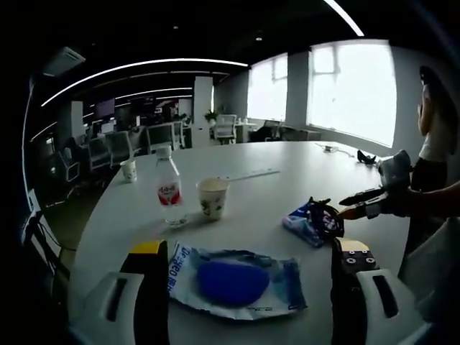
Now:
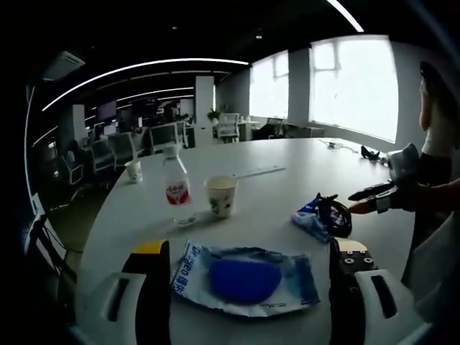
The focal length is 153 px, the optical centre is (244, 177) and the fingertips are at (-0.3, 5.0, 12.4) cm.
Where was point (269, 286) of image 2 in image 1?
[257, 289]
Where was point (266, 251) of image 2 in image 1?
[255, 254]
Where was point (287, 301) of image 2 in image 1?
[273, 305]
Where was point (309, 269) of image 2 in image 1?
[298, 274]
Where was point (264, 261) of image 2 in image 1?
[253, 264]
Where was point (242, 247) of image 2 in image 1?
[231, 250]
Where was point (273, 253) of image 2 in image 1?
[262, 257]
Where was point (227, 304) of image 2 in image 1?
[213, 306]
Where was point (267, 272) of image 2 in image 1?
[255, 276]
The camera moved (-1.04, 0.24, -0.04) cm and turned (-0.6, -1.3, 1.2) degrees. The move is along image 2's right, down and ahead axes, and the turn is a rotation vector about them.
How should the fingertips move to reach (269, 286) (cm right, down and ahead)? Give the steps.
In image 1: (257, 289)
Lens distortion: too large to triangulate
Estimated depth ≈ 17.6 cm
Right of the camera ≈ 3.6 cm
Down from the camera ≈ 15.6 cm
Offset = (right, down, depth) - fingertips = (3.6, 15.6, 17.6) - (-0.3, 5.0, 12.4) = (3.9, 10.6, 5.2) cm
Between the fingers? no
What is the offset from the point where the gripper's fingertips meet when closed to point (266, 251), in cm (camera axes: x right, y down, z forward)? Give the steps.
In image 1: (255, 254)
Lens distortion: small
Without the rotation = (255, 254) rotated by (0.6, 1.3, -1.2) degrees = (260, 252)
Disparity in x = 260 - 266 = -6 px, too small to triangulate
Estimated depth ≈ 24.5 cm
Right of the camera ≈ 3.8 cm
Down from the camera ≈ 12.9 cm
Offset = (right, down, depth) - fingertips = (3.8, 12.9, 24.5) - (-0.3, 5.0, 12.4) = (4.1, 7.9, 12.1) cm
Between the fingers? no
